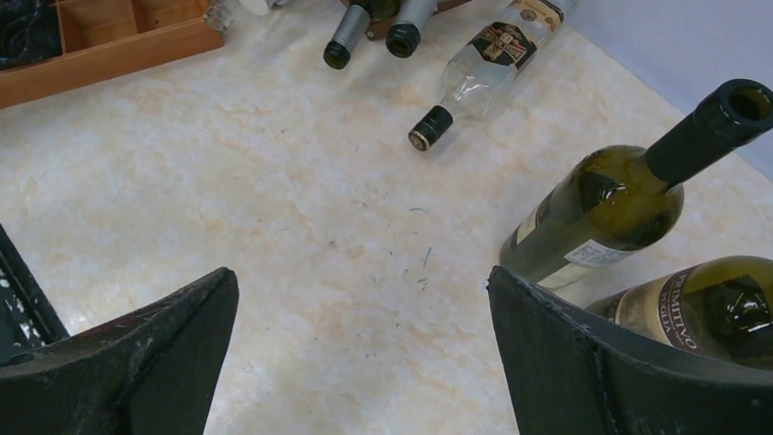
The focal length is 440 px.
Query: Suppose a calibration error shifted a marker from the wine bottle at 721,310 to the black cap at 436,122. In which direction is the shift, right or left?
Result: left
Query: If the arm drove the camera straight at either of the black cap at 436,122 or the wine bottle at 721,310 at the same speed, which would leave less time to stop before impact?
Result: the wine bottle
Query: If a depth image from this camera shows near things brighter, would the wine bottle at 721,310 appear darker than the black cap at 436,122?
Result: no
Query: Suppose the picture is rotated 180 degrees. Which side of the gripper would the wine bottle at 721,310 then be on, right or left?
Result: left
